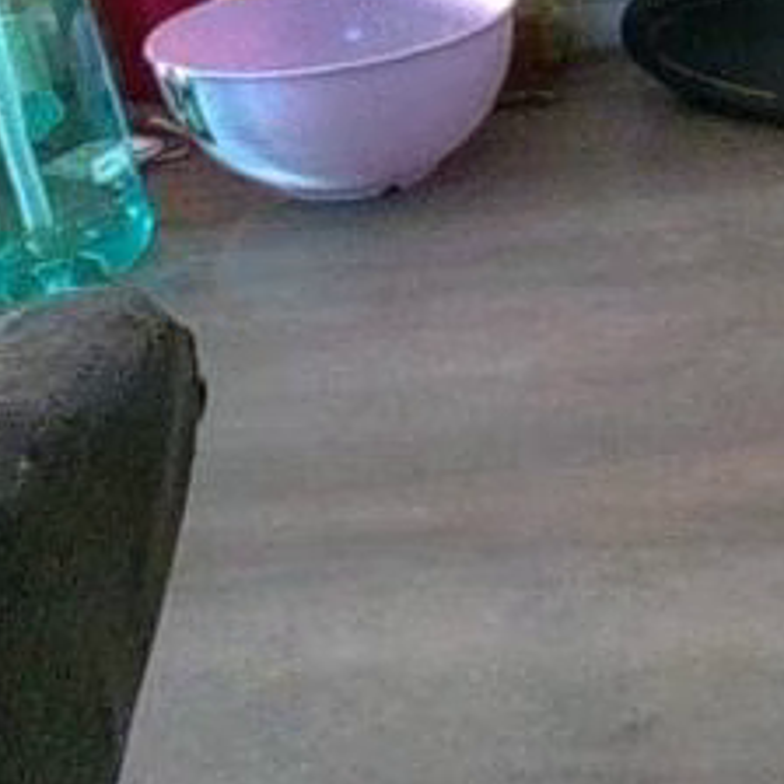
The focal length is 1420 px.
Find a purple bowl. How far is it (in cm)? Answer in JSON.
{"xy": [334, 89], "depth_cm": 47.5}
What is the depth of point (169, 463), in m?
0.091
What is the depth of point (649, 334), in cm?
40.8
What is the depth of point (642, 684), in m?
0.275
